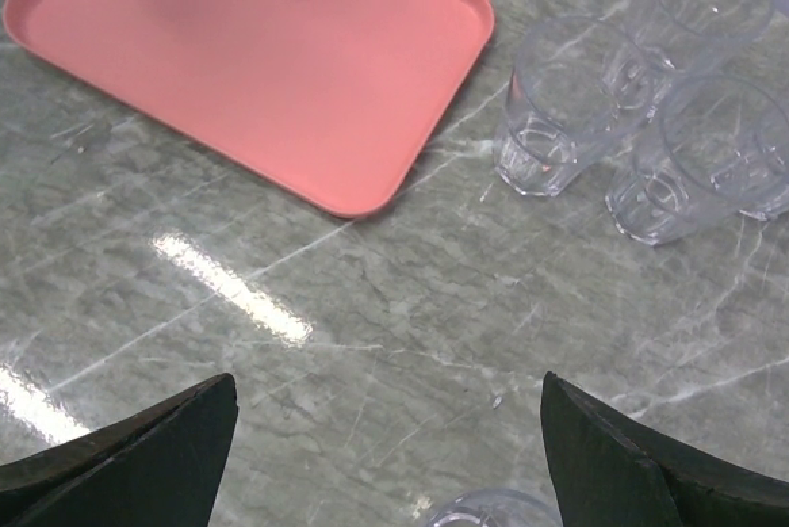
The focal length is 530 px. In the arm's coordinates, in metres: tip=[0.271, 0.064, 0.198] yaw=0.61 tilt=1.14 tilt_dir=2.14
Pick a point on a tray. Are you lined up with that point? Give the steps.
Tray: pixel (320, 94)
Spot straight below the gripper: (372, 432)
Error right in the image ≈ -0.043 m
Error up in the image ≈ 0.240 m
Image right, in the arm's axes = (cos(yaw), sin(yaw)) = (cos(0.61), sin(0.61)) = (0.820, 0.573)
Image up, in the arm's axes = (-sin(yaw), cos(yaw)) = (-0.573, 0.820)
Move = error right × image right + error up × image up = -0.043 × (0.820, 0.573) + 0.240 × (-0.573, 0.820) = (-0.173, 0.172) m
Goal = tip + move = (0.271, 0.064) + (-0.173, 0.172) = (0.098, 0.236) m
Length of the move = √((-0.173)² + 0.172²) = 0.244 m
Lined up (within 0.02 m)? 0.244 ≥ 0.02, so no
